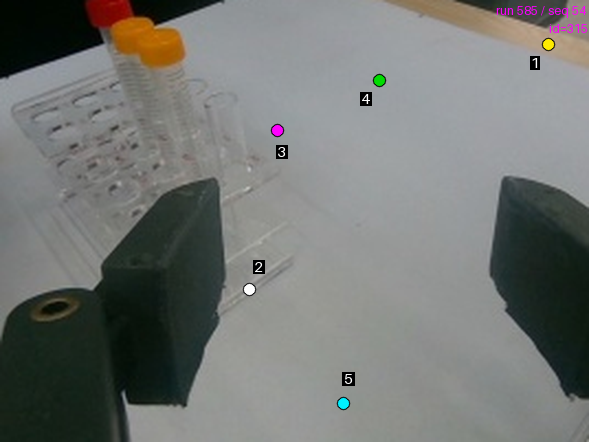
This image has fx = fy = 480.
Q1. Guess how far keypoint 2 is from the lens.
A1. Somewhere near 269 mm.

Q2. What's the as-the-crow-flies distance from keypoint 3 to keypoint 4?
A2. About 114 mm, straight-line.

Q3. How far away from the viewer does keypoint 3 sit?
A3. Close to 377 mm.

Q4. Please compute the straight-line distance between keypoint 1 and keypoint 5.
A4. Around 448 mm.

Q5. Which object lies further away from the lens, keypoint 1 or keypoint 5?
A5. Farther: keypoint 1

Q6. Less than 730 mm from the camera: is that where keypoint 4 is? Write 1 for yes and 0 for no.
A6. 1

